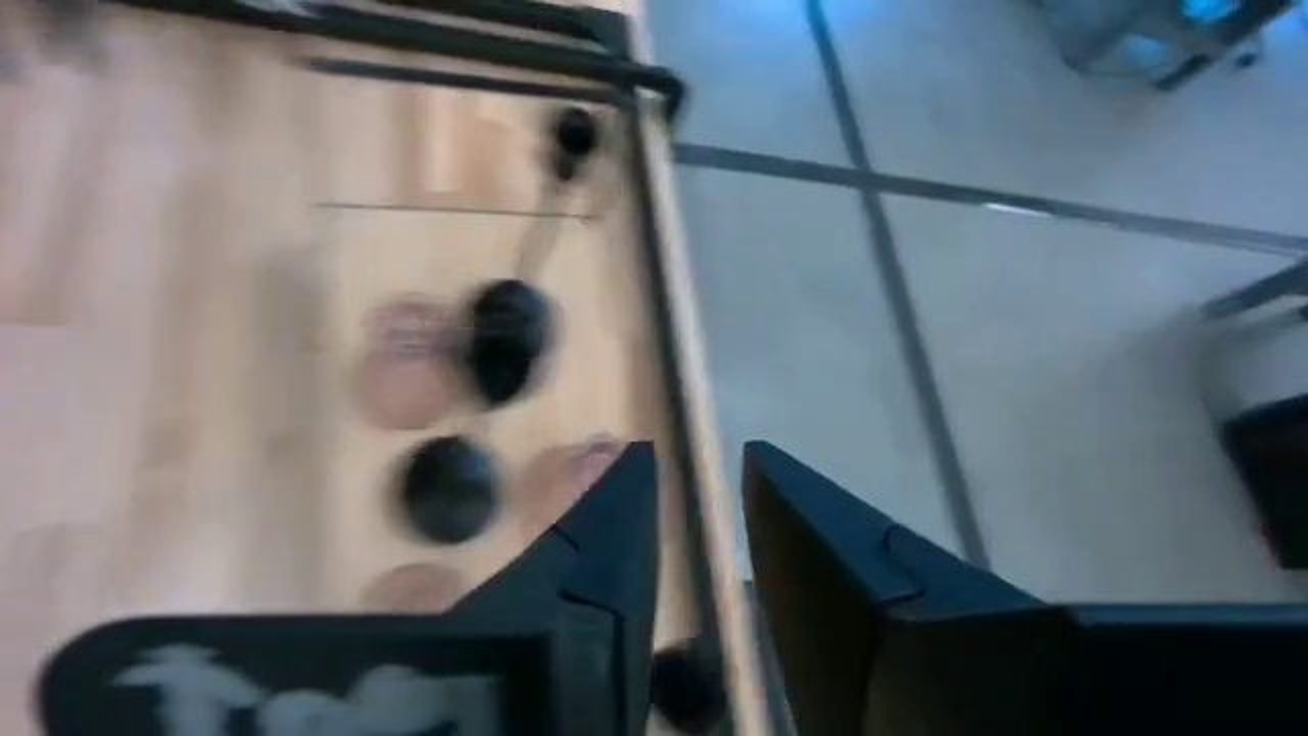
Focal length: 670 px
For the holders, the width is 2.4 inches.
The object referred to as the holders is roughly 3.5 inches long.
